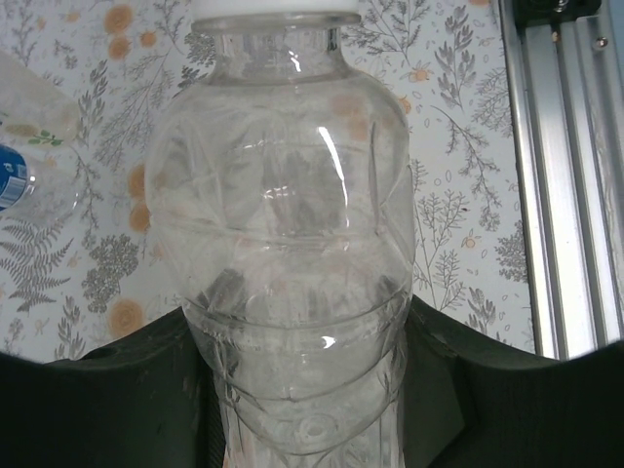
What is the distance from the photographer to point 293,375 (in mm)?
70

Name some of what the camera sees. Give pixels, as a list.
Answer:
- clear unlabelled bottle (284, 245)

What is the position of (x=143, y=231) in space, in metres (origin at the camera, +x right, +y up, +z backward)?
(-0.173, 0.003, -0.399)

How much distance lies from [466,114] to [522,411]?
0.356 metres

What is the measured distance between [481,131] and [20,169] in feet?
1.403

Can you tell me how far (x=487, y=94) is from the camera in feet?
1.168

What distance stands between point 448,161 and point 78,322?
405mm

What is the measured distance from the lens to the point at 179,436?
0.264ft

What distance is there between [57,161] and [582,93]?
549 millimetres

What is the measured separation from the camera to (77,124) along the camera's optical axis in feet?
1.451

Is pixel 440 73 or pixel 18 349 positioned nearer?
pixel 440 73

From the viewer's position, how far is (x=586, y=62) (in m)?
0.344

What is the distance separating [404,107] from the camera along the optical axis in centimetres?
36.9

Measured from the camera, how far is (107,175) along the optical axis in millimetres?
421

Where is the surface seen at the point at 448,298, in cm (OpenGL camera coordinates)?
(12.1, -5.6, -33.0)

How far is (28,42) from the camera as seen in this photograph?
0.481 metres

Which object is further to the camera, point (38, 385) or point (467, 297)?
point (467, 297)

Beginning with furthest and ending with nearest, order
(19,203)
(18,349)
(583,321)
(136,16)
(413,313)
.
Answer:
1. (136,16)
2. (18,349)
3. (19,203)
4. (583,321)
5. (413,313)
